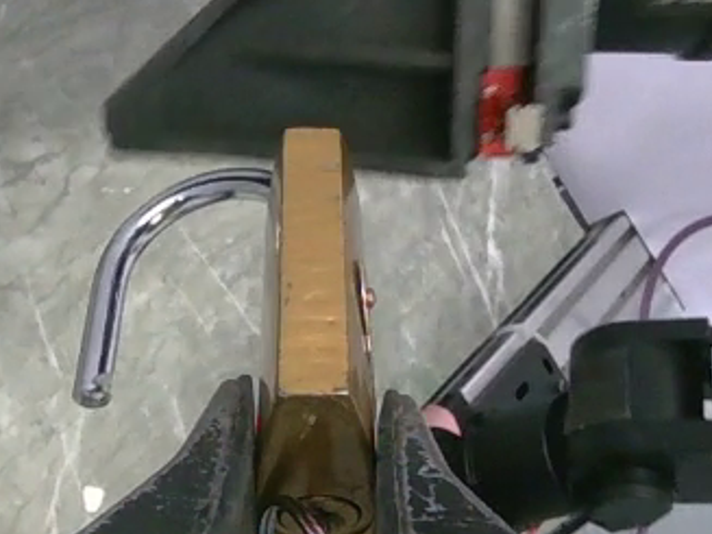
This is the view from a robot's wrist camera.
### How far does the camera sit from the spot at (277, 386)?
11.3 centimeters

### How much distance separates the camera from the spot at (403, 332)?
52.1 centimeters

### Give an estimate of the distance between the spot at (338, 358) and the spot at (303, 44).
10.5 centimeters

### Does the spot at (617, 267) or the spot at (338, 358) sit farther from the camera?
the spot at (617, 267)

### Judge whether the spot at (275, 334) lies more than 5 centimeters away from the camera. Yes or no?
yes

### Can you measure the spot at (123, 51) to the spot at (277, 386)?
38.1 centimeters

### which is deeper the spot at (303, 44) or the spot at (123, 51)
the spot at (123, 51)

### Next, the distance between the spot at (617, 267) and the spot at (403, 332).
24.7 centimeters

